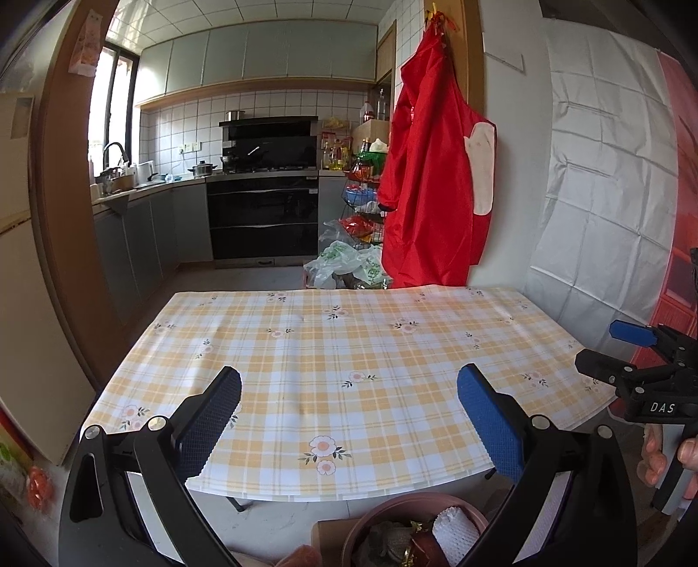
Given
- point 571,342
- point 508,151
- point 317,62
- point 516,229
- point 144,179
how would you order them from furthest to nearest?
point 144,179 → point 317,62 → point 516,229 → point 508,151 → point 571,342

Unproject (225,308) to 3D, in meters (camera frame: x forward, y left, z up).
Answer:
(0.687, 0.334, -0.050)

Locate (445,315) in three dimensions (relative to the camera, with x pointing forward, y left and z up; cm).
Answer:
(70.1, -27.0, -7.2)

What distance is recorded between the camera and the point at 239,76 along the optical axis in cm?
160.3

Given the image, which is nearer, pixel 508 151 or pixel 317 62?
pixel 508 151

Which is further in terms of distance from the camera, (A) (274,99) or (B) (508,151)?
(A) (274,99)

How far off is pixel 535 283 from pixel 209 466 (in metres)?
1.15

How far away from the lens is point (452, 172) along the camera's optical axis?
2.213ft

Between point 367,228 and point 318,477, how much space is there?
145.1cm

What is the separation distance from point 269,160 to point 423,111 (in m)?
1.94

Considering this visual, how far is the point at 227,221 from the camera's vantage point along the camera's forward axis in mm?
1976

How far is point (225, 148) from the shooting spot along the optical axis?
205.3cm

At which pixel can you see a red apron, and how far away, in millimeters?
(432,183), 695 millimeters

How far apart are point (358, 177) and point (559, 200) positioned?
107.8cm

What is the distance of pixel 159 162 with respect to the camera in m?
2.04

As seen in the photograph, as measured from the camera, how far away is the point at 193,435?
2.74 inches

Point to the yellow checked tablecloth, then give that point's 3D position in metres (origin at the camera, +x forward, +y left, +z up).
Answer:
(349, 349), at (0.567, -0.006, -0.128)

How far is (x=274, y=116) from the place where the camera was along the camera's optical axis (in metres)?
2.10

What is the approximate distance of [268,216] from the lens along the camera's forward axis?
79.48 inches

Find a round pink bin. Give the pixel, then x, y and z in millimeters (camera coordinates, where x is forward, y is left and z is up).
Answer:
(384, 510), at (342, -65, -380)

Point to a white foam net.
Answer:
(454, 532)
